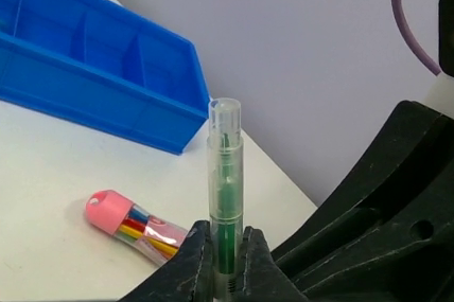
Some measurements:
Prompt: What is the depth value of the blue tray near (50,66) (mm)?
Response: ~462 mm

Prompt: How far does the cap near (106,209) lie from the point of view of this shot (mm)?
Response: ~432 mm

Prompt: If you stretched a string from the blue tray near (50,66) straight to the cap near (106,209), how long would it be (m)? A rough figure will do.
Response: ~0.18 m

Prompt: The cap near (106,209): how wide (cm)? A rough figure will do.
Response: ~4 cm

